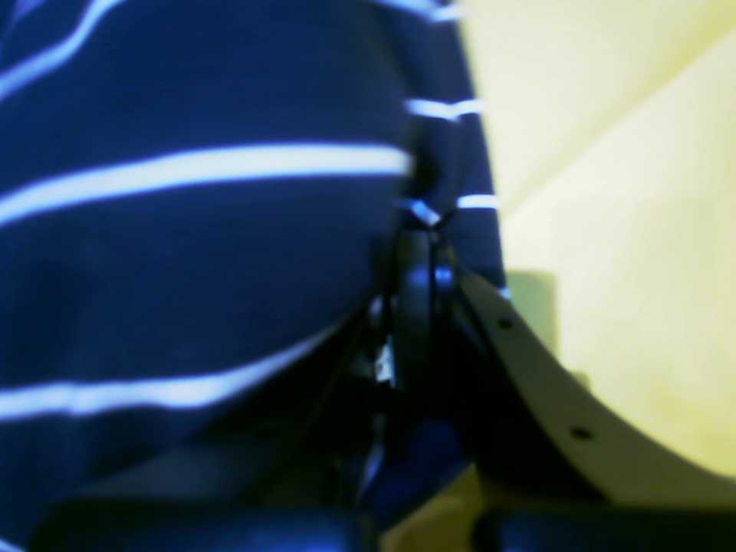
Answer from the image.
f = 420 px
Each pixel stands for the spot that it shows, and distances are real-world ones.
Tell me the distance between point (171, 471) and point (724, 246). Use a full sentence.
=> The actual distance between point (171, 471) and point (724, 246) is close to 14.5cm.
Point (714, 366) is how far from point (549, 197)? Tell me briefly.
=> Measured point to point, point (549, 197) and point (714, 366) are 7.1cm apart.
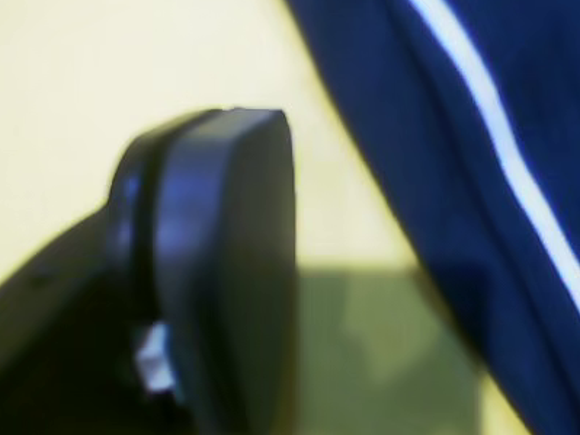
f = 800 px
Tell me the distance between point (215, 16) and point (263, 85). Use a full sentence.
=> The actual distance between point (215, 16) and point (263, 85) is close to 1.3cm.
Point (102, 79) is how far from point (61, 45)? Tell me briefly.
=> Measured point to point, point (61, 45) and point (102, 79) are 0.8cm apart.
